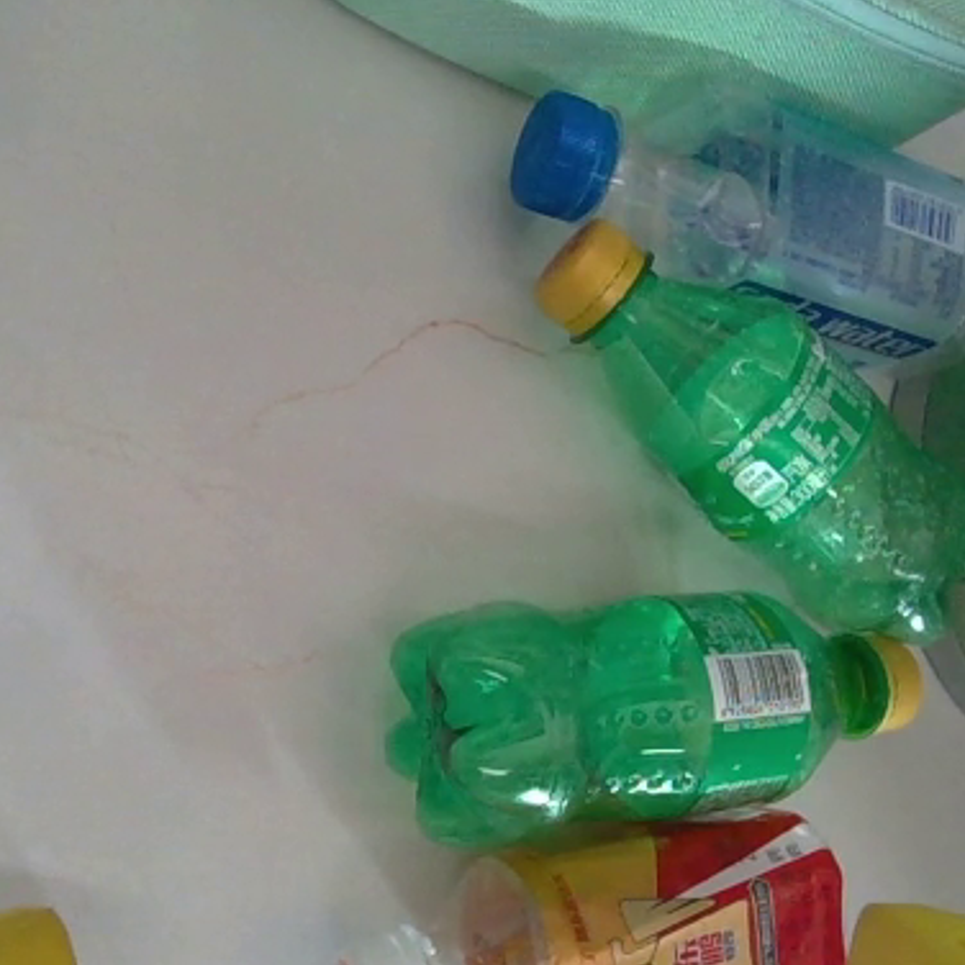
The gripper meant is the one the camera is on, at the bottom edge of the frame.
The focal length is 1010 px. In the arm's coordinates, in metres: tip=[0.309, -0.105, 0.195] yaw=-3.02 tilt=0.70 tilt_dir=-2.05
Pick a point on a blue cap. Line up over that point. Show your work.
Blue cap: at (563, 162)
Going straight down, the gripper lands at: (156, 797)
Offset right in the picture ≈ 0.098 m
Offset up in the picture ≈ 0.168 m
Picture right, in the arm's axes = (cos(yaw), sin(yaw)) = (cos(-3.02), sin(-3.02)) = (-0.993, -0.121)
Picture up, in the arm's axes = (-sin(yaw), cos(yaw)) = (0.121, -0.993)
Move = offset right × picture right + offset up × picture up = 0.098 × (-0.993, -0.121) + 0.168 × (0.121, -0.993) = (-0.077, -0.179) m
Goal = tip + move = (0.309, -0.105) + (-0.077, -0.179) = (0.232, -0.284) m
Distance to move = √((-0.077)² + (-0.179)²) = 0.195 m
Already lined up (within 0.02 m)? 0.195 ≥ 0.02, so no
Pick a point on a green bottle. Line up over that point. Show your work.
Green bottle: at (642, 707)
Going straight down, the gripper lands at: (156, 797)
Offset right in the picture ≈ 0.108 m
Offset up in the picture ≈ 0.021 m
Picture right, in the arm's axes = (cos(yaw), sin(yaw)) = (cos(-3.02), sin(-3.02)) = (-0.993, -0.121)
Picture up, in the arm's axes = (-sin(yaw), cos(yaw)) = (0.121, -0.993)
Move = offset right × picture right + offset up × picture up = 0.108 × (-0.993, -0.121) + 0.021 × (0.121, -0.993) = (-0.105, -0.034) m
Goal = tip + move = (0.309, -0.105) + (-0.105, -0.034) = (0.204, -0.139) m
Distance to move = √((-0.105)² + (-0.034)²) = 0.110 m
Already lined up (within 0.02 m)? 0.110 ≥ 0.02, so no
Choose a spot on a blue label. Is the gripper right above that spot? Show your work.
Blue label: at (819, 316)
Going straight down, the gripper lands at: (156, 797)
Offset right in the picture ≈ 0.185 m
Offset up in the picture ≈ 0.138 m
Picture right, in the arm's axes = (cos(yaw), sin(yaw)) = (cos(-3.02), sin(-3.02)) = (-0.993, -0.121)
Picture up, in the arm's axes = (-sin(yaw), cos(yaw)) = (0.121, -0.993)
Move = offset right × picture right + offset up × picture up = 0.185 × (-0.993, -0.121) + 0.138 × (0.121, -0.993) = (-0.167, -0.159) m
Goal = tip + move = (0.309, -0.105) + (-0.167, -0.159) = (0.142, -0.264) m
Distance to move = √((-0.167)² + (-0.159)²) = 0.231 m
Lined up (within 0.02 m)? 0.231 ≥ 0.02, so no
